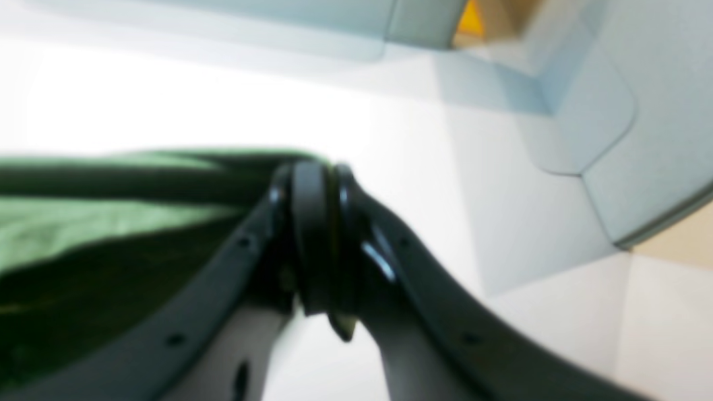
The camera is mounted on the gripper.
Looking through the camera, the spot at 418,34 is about 0.577 m away.
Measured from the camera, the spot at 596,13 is 0.465 m away.
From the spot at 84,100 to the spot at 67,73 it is 0.055 m.
